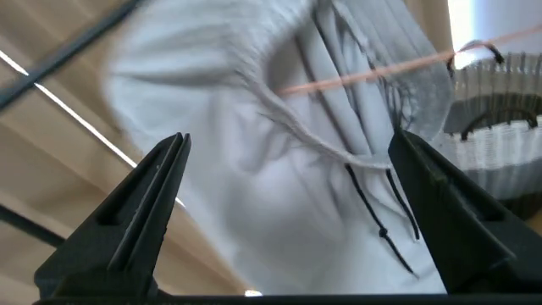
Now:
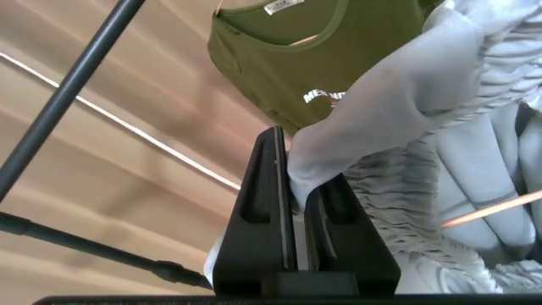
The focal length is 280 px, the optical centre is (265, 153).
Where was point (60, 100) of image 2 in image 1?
[35, 72]
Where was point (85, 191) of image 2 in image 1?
[16, 180]
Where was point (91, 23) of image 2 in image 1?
[68, 22]
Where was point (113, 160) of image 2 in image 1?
[56, 154]
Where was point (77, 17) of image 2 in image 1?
[56, 14]
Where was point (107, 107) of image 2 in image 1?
[65, 99]
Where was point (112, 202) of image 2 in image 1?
[43, 196]
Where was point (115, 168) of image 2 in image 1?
[55, 162]
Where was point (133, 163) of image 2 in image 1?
[76, 161]
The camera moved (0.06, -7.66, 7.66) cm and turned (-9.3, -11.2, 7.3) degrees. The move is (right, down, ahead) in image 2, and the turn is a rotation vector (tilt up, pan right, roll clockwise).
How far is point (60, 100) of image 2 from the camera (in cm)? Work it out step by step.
Same point in image 1: (35, 72)
Lens distortion: small
With the camera's turn undone = (35, 72) rotated by (9.3, 11.2, -7.3) degrees = (96, 59)
Parallax in y = 59 - 100 = -41 px
Pixels from centre = 59 - 153 = -94 px
Depth = (focal length * move down - pixels from centre * move ahead) / parallax = (280 * (-7.66) - (-94) * 7.66) / (-41) = (-2144.8 - (-720.04)) / (-41) = -1424.76 / (-41) = 34.8 cm
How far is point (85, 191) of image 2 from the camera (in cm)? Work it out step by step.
Same point in image 1: (16, 180)
Lens distortion: small
With the camera's turn undone = (16, 180) rotated by (9.3, 11.2, -7.3) degrees = (104, 158)
Parallax in y = 158 - 191 = -33 px
Pixels from centre = 158 - 153 = 5 px
Depth = (focal length * move down - pixels from centre * move ahead) / parallax = (280 * (-7.66) - 5 * 7.66) / (-33) = (-2144.8 - 38.3) / (-33) = -2183.1 / (-33) = 66.2 cm
